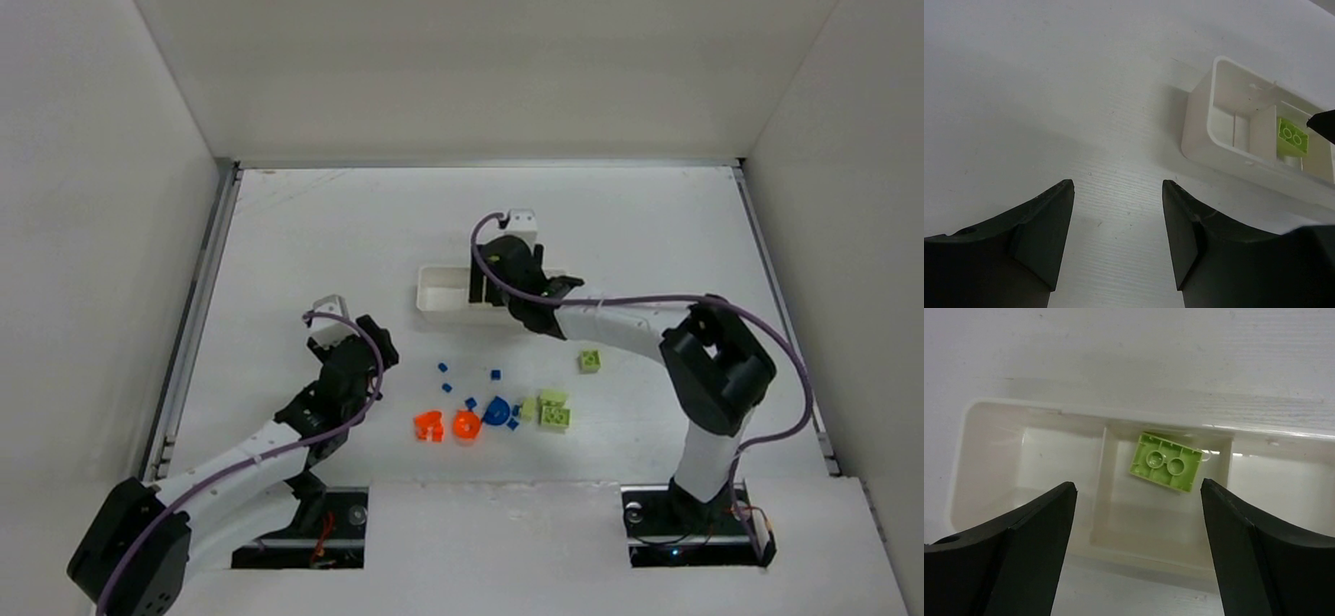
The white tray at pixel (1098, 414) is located 5 cm from the end effector's fingertips.
